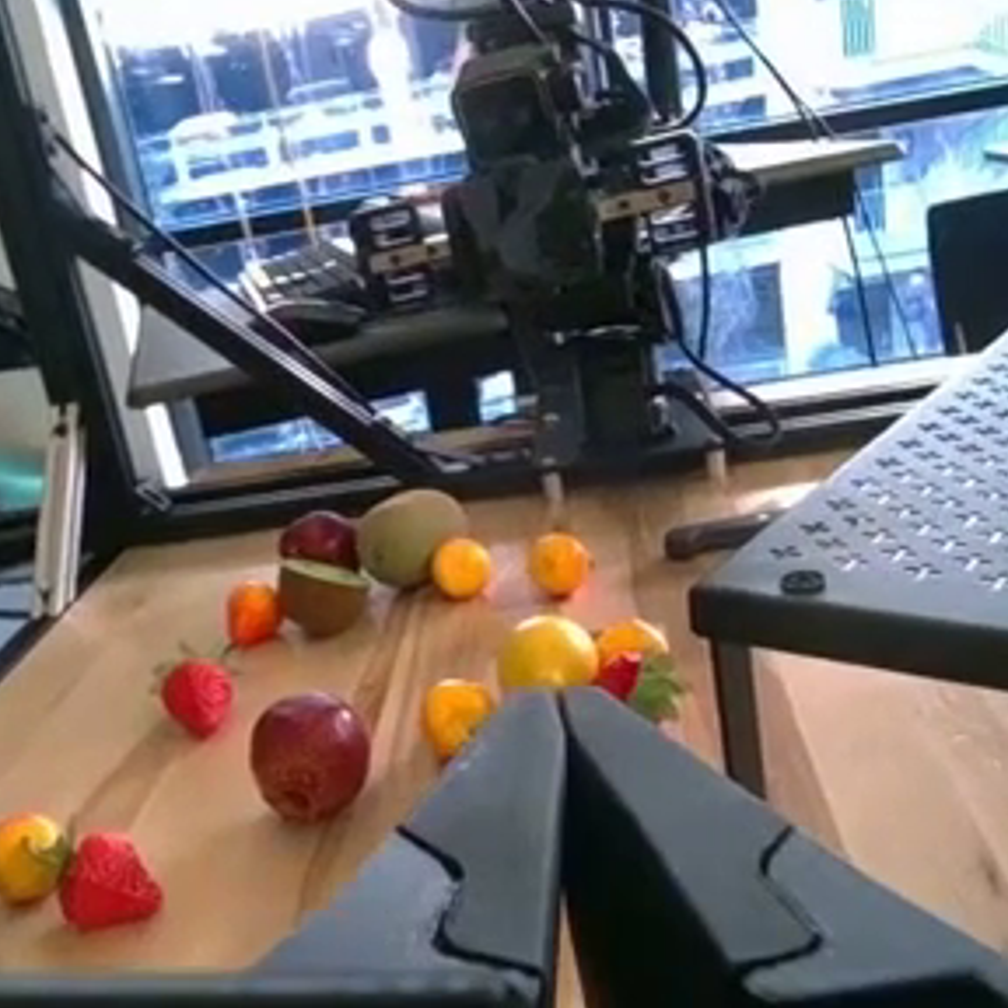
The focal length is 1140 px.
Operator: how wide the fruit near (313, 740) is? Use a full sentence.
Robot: In reality, the fruit near (313, 740) is 4.5 centimetres wide.
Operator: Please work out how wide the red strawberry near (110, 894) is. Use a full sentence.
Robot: The span of the red strawberry near (110, 894) from edge to edge is 3.2 centimetres.
